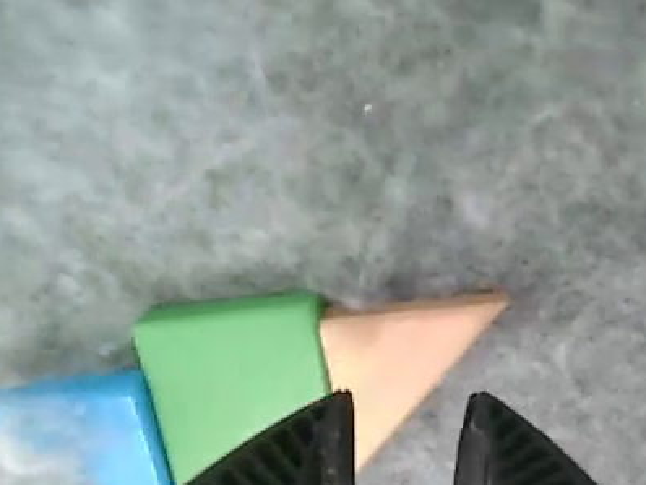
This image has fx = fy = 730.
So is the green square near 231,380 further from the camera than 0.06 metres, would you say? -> Yes
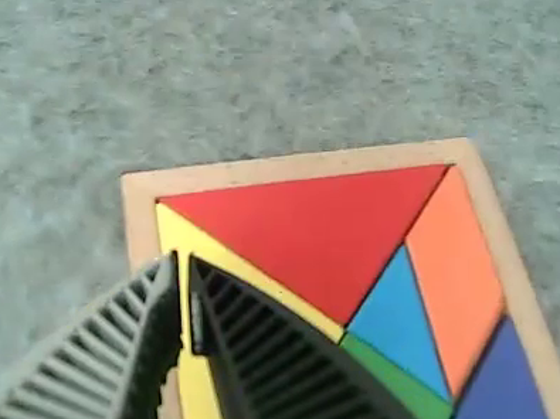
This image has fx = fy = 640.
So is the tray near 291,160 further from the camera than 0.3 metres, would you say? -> No
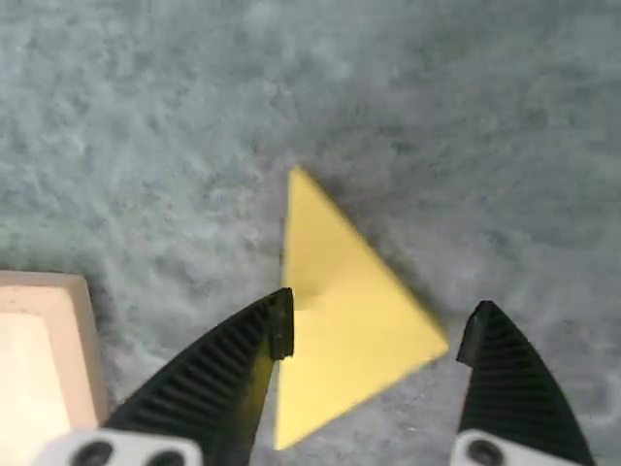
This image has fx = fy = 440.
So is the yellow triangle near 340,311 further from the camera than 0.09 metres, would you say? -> Yes
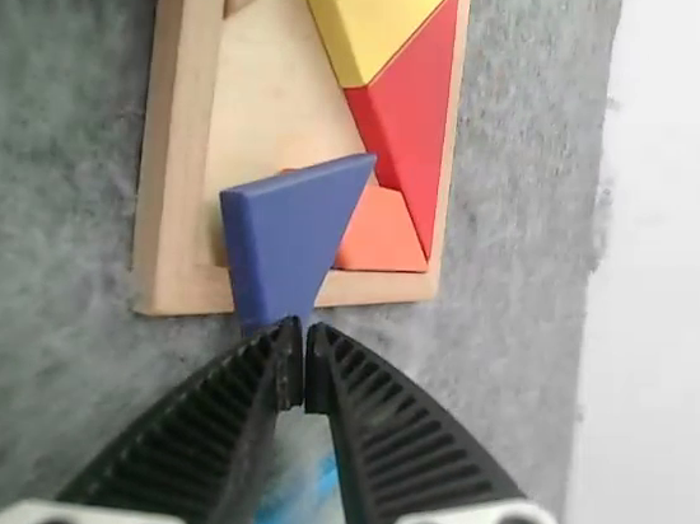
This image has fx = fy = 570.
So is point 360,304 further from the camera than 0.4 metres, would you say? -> No
